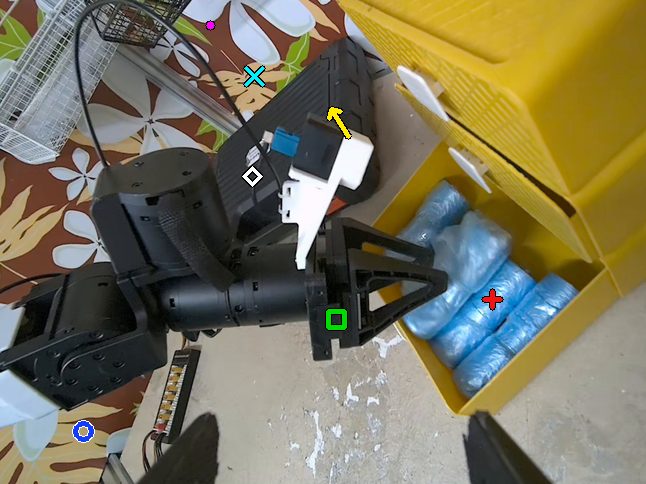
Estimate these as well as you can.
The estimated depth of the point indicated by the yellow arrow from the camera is 49.0 cm.
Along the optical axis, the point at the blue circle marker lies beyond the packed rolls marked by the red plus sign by 44.0 cm.
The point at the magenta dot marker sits 64.7 cm from the camera.
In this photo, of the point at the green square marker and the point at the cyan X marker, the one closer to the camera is the point at the green square marker.
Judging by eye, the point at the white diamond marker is 59.4 cm from the camera.
